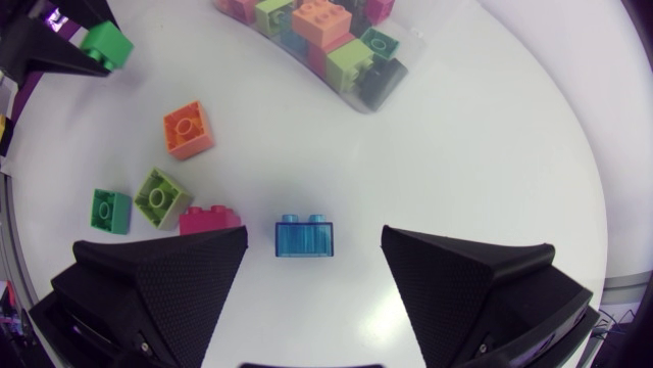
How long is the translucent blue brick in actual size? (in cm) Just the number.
3.2
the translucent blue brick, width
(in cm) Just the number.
1.9
